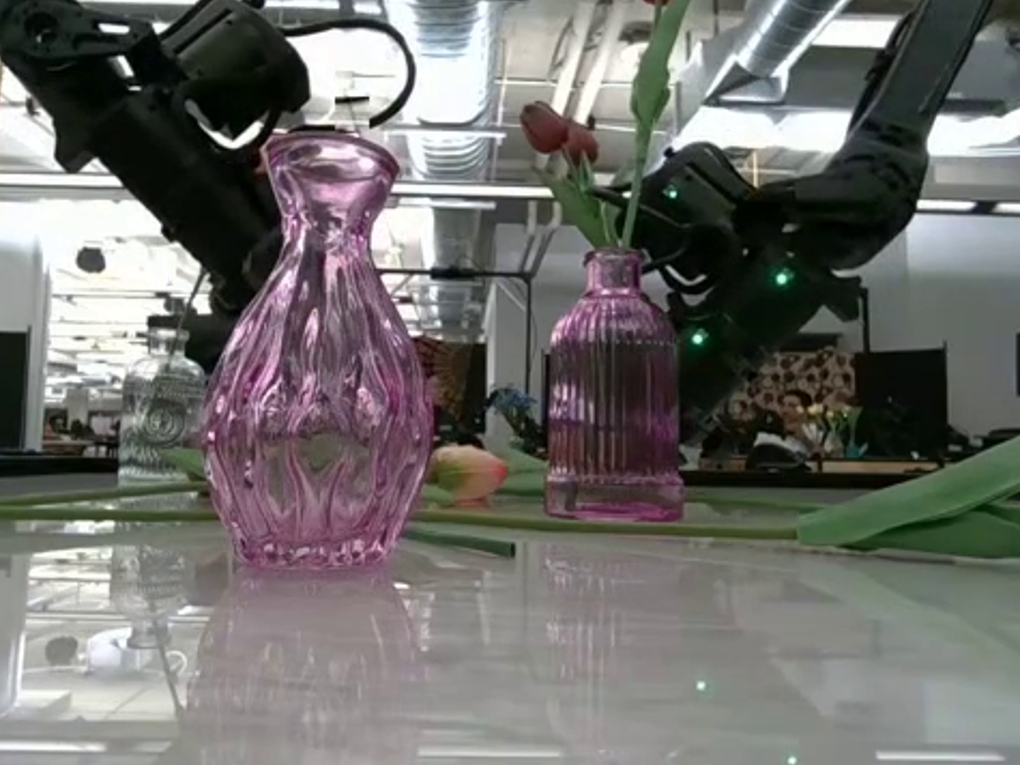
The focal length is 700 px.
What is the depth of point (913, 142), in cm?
40.8
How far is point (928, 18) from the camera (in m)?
0.42
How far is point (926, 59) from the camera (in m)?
0.42
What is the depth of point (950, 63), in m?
0.41
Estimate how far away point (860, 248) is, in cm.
40.9
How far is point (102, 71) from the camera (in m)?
0.41
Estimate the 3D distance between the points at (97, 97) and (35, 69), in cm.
3.7
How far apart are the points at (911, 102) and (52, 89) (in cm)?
50.3
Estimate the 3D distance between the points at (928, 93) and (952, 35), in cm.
3.7
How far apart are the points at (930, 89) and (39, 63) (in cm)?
51.7
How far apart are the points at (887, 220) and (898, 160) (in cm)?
3.5
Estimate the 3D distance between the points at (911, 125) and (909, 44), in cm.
5.1
